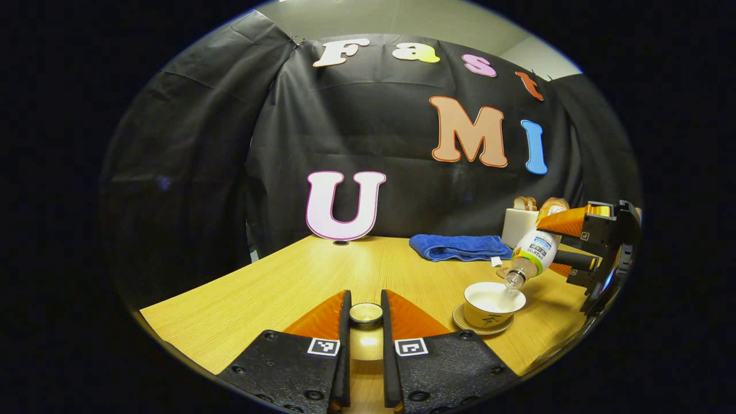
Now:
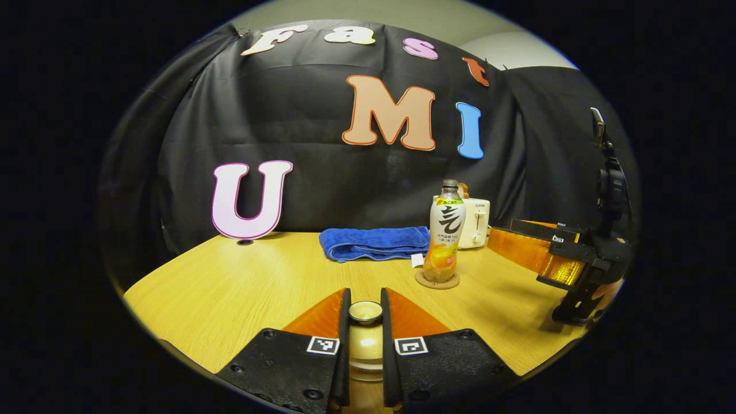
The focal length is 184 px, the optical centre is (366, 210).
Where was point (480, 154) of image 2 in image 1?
[545, 169]
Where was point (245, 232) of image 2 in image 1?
[341, 234]
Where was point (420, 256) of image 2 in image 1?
[498, 259]
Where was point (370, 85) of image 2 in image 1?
[450, 106]
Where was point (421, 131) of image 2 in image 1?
[495, 150]
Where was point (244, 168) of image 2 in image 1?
[339, 176]
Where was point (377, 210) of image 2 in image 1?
[459, 220]
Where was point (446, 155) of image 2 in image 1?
[516, 171]
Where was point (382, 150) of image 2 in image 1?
[464, 167]
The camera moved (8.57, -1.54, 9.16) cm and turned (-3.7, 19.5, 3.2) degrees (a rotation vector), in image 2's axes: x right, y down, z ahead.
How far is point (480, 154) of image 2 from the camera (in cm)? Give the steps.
Match in image 1: (545, 169)
Lens distortion: too large to triangulate
Estimated depth ≈ 68.8 cm
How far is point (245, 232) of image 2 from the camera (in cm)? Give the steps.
Match in image 1: (341, 234)
Lens distortion: too large to triangulate
Estimated depth ≈ 49.8 cm
